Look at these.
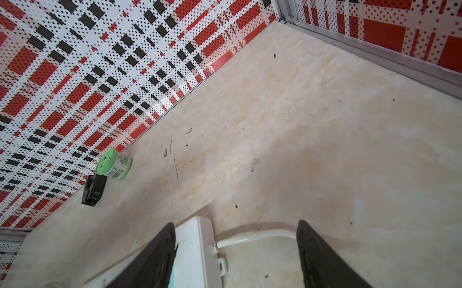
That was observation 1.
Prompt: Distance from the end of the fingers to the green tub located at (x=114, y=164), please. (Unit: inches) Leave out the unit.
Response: 16.7

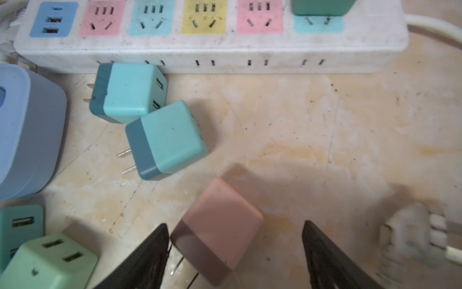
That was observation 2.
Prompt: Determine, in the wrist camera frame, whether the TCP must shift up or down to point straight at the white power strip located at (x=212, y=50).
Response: up

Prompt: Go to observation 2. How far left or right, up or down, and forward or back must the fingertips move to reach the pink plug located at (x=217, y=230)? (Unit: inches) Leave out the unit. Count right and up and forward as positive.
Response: [-0.3, +0.0, +0.0]

